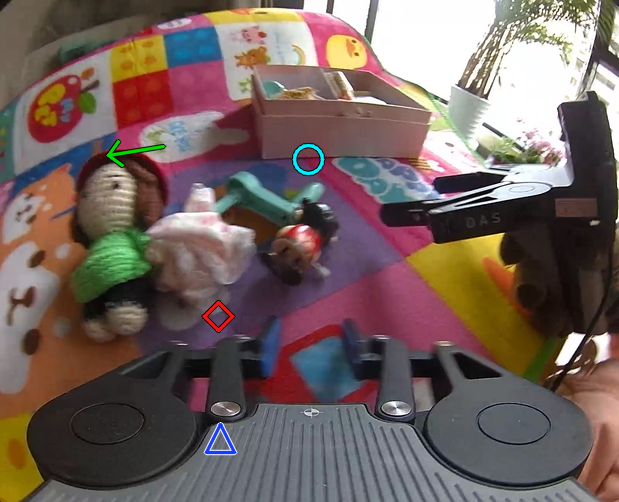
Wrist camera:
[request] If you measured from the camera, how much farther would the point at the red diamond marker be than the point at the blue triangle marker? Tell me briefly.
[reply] 0.116 meters, approximately.
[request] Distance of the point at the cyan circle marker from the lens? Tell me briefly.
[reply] Looks like 0.299 meters.
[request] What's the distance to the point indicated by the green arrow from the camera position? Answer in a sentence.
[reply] Its depth is about 0.155 meters.
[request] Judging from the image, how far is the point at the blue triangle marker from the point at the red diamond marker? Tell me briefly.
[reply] About 0.122 meters, straight-line.
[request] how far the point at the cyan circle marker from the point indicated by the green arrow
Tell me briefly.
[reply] About 0.201 meters.
